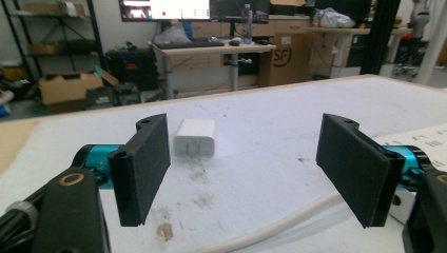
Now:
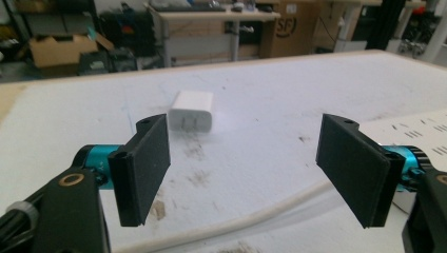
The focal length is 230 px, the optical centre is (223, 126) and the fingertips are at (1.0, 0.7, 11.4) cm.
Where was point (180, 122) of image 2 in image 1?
[185, 148]
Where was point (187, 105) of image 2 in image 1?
[190, 132]
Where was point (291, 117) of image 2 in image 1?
[290, 140]
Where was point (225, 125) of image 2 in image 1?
[227, 150]
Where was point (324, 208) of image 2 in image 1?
[325, 224]
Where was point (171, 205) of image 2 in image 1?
[178, 226]
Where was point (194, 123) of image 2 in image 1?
[198, 149]
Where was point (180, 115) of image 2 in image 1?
[184, 142]
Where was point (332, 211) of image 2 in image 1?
[334, 227]
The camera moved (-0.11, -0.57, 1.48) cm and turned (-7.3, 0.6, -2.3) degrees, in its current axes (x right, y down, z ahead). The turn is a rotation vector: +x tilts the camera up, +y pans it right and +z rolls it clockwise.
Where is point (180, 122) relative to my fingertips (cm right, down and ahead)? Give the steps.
In image 1: (185, 148)
Lens distortion: small
With the camera's turn undone = (185, 148) rotated by (7.3, -0.6, 2.3) degrees = (182, 117)
Disparity in y = 117 - 122 = -5 px, too small to triangulate
Estimated depth ~ 25.2 cm
Right of the camera = (x - centre x) * depth / focal length = (180 - 223) * 25.2 / 230 = -4.7 cm
Down from the camera = (y - centre y) * depth / focal length = (122 - 126) * 25.2 / 230 = -0.4 cm
From the fingertips = (right, down, depth) - fingertips = (-4.7, -0.4, 25.2) - (1.0, 0.7, 11.4) = (-5.7, -1.1, 13.8) cm
If I closed now, would that point be between the fingertips? no
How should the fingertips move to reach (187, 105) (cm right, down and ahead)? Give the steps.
In image 1: (190, 132)
Lens distortion: small
With the camera's turn undone = (190, 132) rotated by (7.3, -0.6, 2.3) degrees = (188, 101)
Disparity in y = 101 - 105 = -4 px, too small to triangulate
Estimated depth ~ 24.8 cm
Right of the camera = (x - centre x) * depth / focal length = (187 - 223) * 24.8 / 230 = -3.9 cm
Down from the camera = (y - centre y) * depth / focal length = (105 - 126) * 24.8 / 230 = -2.3 cm
From the fingertips = (right, down, depth) - fingertips = (-3.9, -2.3, 24.8) - (1.0, 0.7, 11.4) = (-4.9, -3.0, 13.4) cm
If I closed now, would that point be between the fingertips? no
